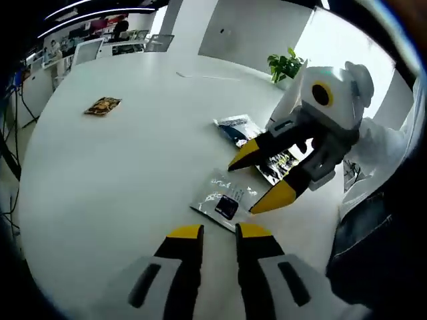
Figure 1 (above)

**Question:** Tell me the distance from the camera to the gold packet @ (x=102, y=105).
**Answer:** 7.2 inches.

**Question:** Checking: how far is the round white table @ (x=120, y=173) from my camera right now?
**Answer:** 5.0 inches.

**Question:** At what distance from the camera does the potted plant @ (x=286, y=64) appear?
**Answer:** 30.4 inches.

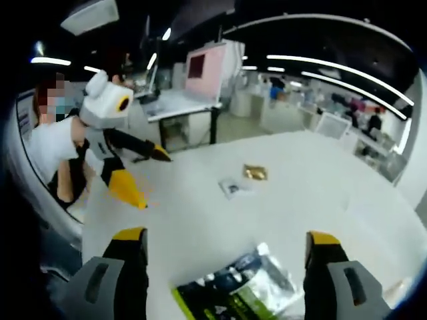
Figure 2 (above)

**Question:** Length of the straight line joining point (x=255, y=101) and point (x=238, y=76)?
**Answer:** 38.7 inches.

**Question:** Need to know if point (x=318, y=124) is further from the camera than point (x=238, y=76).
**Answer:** No.

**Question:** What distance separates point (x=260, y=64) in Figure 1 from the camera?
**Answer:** 83.9 inches.

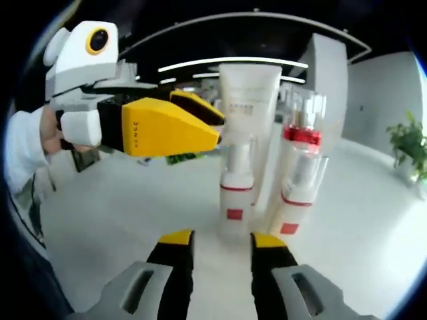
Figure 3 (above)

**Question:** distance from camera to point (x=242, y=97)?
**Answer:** 4.7 inches.

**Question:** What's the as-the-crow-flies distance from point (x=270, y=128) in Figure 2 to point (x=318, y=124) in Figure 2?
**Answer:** 55.6 inches.

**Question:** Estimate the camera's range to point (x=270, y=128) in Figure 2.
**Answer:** 102.8 inches.

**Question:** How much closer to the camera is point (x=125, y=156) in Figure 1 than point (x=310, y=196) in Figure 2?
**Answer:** 6.2 inches.

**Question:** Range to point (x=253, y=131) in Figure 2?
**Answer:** 105.7 inches.

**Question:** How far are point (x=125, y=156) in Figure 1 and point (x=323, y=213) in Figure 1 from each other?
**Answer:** 12.5 inches.

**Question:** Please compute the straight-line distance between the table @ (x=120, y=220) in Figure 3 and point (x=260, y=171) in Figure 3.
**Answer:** 8.2 inches.

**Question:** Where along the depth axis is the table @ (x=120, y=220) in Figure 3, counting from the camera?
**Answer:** 6.4 inches.

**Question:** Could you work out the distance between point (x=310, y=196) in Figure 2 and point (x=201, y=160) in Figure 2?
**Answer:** 12.3 inches.

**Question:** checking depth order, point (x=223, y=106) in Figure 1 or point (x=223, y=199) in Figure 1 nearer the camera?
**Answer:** Point (x=223, y=199) in Figure 1.

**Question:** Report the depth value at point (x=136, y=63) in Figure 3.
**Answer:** 112.9 inches.

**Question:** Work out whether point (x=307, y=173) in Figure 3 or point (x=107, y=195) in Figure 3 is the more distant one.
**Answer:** Point (x=107, y=195) in Figure 3.

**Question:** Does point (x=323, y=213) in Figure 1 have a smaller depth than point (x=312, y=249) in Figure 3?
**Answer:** No.

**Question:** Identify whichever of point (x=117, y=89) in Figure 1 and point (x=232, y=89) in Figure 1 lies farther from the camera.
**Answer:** Point (x=232, y=89) in Figure 1.

